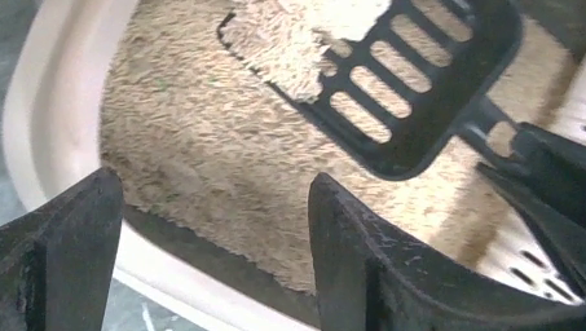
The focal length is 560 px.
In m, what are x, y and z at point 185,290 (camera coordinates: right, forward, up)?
(-0.042, 0.216, -0.048)

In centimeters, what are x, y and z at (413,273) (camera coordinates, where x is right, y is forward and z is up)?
(1.7, 8.5, -1.5)

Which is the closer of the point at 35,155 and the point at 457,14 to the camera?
the point at 35,155

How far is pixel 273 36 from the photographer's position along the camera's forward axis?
0.253 metres

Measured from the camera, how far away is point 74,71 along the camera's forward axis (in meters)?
0.181

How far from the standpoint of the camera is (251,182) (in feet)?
1.030

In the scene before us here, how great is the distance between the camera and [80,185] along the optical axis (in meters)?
0.122

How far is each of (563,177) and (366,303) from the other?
8.61 inches

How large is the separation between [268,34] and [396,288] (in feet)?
0.631

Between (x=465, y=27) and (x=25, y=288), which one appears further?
(x=465, y=27)

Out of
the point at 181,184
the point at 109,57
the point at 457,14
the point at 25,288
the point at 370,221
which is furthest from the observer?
the point at 181,184

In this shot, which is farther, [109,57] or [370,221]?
[109,57]

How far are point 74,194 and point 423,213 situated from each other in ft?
0.963

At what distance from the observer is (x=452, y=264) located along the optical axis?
9.1cm

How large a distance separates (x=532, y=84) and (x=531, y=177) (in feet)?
0.477

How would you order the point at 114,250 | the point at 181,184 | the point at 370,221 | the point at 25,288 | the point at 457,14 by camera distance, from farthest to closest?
the point at 181,184 > the point at 457,14 > the point at 114,250 > the point at 370,221 > the point at 25,288

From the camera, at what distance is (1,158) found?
10.48 inches

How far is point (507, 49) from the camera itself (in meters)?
0.260

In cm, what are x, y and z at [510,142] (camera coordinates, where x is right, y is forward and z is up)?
(9.9, 26.7, 1.1)

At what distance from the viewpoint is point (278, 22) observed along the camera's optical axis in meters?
0.252

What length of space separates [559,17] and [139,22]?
0.889 ft

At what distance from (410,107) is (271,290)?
0.134 meters

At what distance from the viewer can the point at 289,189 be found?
325 mm
